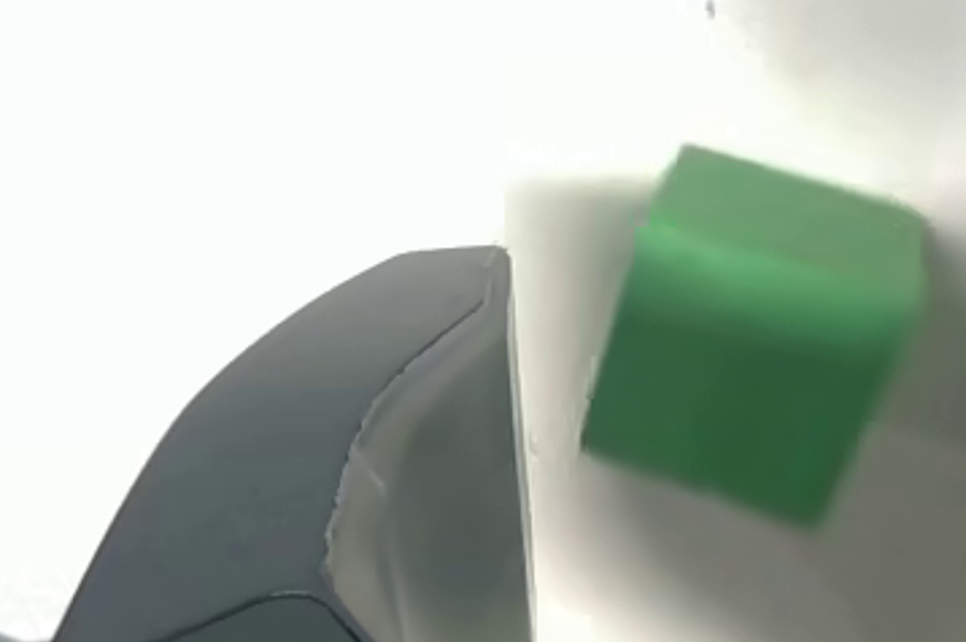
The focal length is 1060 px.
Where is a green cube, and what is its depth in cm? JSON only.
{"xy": [770, 300], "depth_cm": 14.5}
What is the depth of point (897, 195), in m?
0.171
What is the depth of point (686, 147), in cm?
17.8
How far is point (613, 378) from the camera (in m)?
0.158
